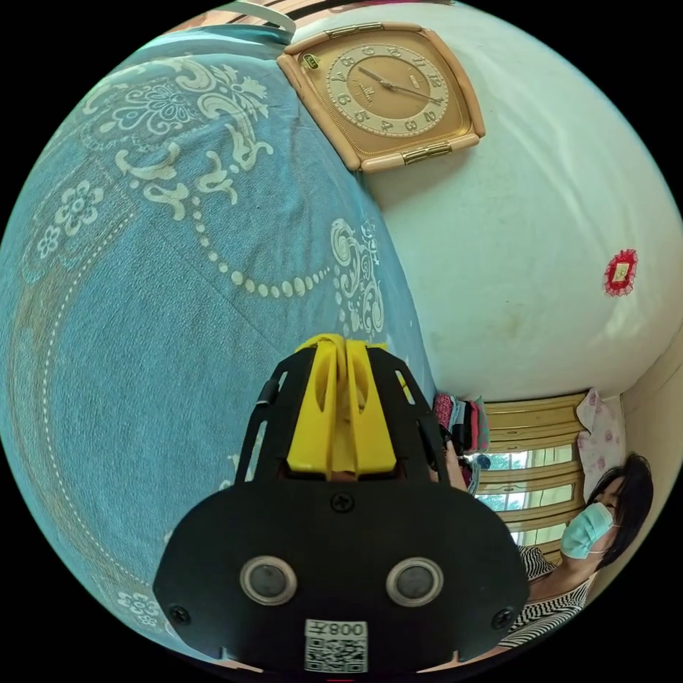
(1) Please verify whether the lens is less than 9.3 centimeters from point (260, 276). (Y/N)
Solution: N
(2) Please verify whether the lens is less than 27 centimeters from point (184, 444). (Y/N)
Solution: Y
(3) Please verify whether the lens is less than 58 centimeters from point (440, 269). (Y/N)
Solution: N
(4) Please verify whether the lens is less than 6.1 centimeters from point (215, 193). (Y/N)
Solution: N
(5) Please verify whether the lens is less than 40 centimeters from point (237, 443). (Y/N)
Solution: Y
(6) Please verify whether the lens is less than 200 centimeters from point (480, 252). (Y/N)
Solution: Y
